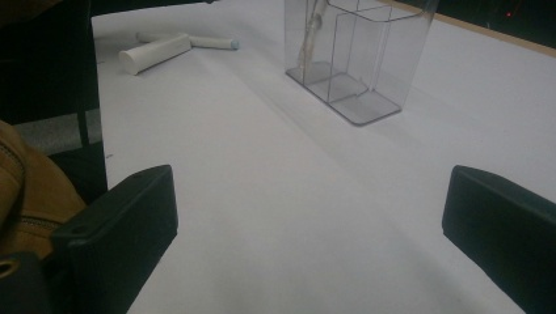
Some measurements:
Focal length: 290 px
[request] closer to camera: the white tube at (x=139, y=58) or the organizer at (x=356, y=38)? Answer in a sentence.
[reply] Between the white tube at (x=139, y=58) and the organizer at (x=356, y=38), the one closer to the camera is the organizer.
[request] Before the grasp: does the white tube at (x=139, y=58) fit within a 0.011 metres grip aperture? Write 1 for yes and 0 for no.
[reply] 0
